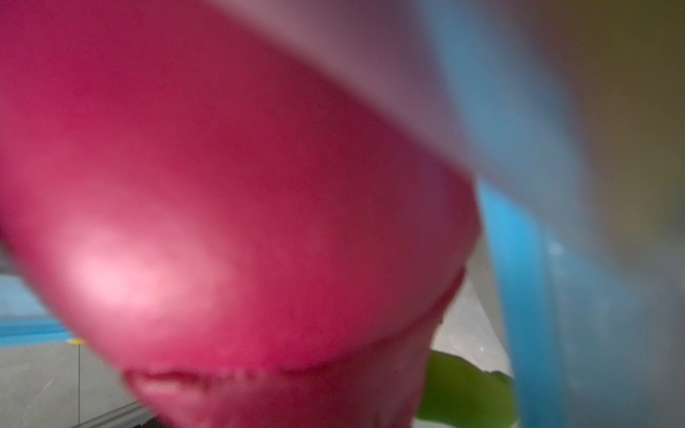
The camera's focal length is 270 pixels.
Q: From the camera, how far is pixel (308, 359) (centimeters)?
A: Roughly 6.2 centimeters.
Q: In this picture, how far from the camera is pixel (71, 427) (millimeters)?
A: 462 millimeters or so.
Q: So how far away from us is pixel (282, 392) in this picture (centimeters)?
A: 6.1 centimeters.
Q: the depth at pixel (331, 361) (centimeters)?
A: Close to 6.4 centimeters.
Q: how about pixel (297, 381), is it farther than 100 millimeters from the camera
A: no
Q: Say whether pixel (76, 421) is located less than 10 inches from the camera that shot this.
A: no
